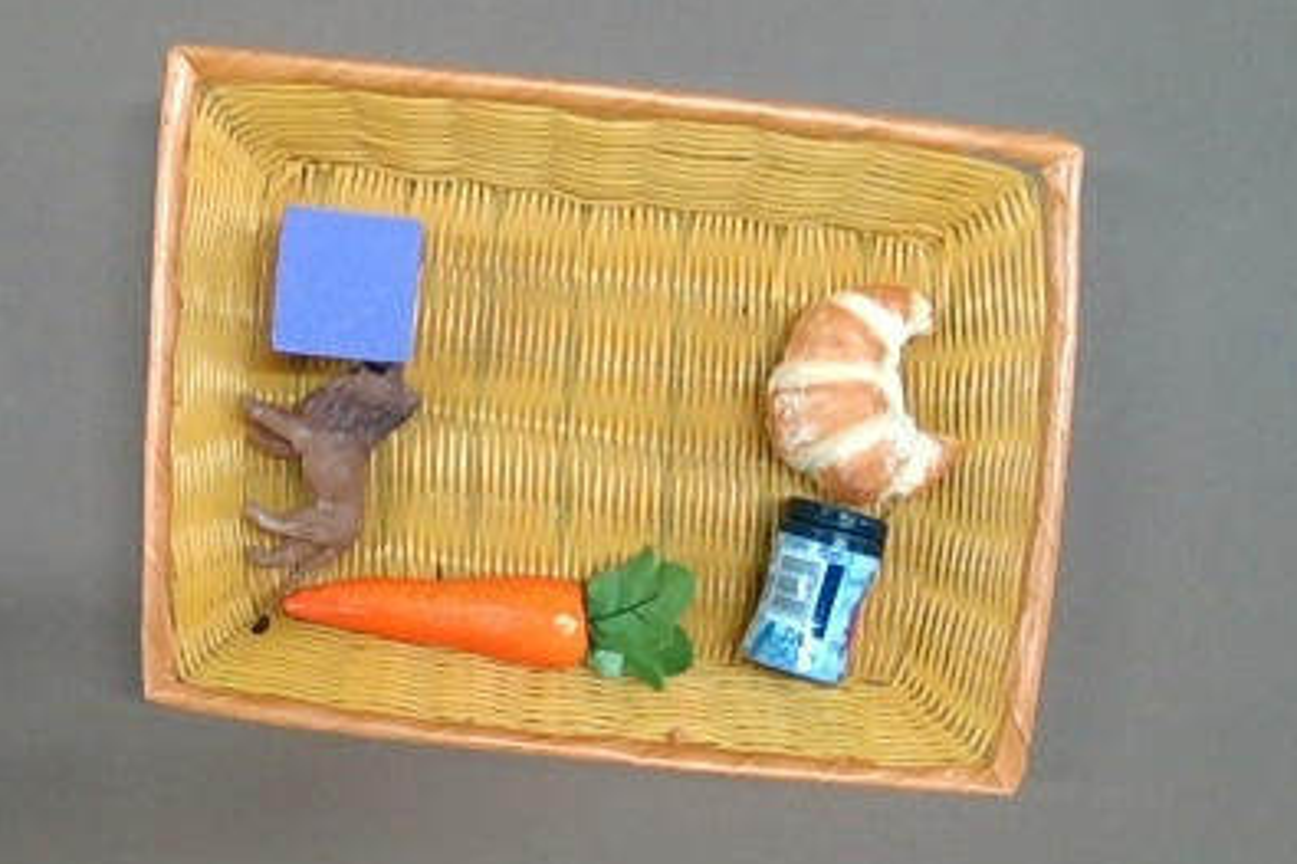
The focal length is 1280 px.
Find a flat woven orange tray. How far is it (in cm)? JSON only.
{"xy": [185, 389], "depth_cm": 54.9}
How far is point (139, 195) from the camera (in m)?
0.599
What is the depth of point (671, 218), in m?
0.595
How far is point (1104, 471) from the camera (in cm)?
60.7
